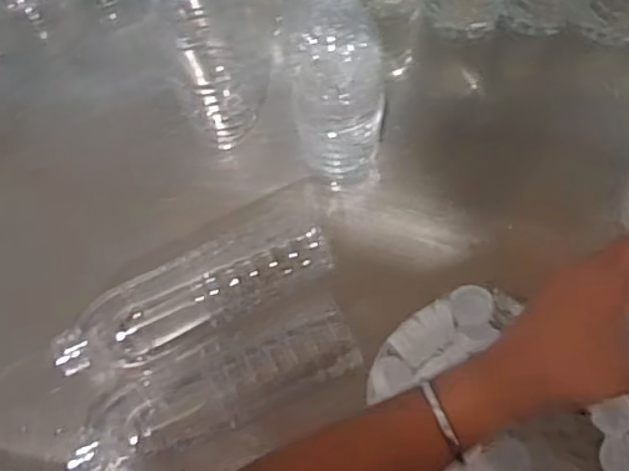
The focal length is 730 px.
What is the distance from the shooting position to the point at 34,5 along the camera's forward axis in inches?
24.84

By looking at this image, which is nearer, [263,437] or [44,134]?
[263,437]

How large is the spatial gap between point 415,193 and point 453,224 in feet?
0.14

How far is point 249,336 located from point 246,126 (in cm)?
19.9

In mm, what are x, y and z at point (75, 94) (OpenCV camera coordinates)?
(-236, -140, 733)

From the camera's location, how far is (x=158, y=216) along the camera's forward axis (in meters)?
0.76

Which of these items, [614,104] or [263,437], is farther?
[614,104]

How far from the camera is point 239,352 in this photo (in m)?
0.49

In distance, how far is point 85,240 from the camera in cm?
74.3

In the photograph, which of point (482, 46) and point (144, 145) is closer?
point (482, 46)

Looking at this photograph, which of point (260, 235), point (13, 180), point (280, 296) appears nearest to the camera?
point (280, 296)

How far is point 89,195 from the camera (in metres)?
0.76

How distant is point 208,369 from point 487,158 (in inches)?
11.90

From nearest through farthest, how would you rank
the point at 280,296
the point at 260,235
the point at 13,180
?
the point at 280,296
the point at 260,235
the point at 13,180

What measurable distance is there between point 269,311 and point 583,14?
1.147 feet

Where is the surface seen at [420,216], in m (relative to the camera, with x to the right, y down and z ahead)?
(0.090, -0.016, 0.617)

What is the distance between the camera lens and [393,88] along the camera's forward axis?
2.012 feet

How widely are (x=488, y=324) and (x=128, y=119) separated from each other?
1.416 ft

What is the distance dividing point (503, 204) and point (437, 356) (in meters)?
0.17

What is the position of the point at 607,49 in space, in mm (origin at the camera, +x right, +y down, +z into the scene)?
(249, -158, 606)

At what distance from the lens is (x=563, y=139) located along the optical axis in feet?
2.04

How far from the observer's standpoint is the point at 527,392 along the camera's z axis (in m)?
0.42

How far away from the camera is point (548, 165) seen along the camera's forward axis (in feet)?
2.04
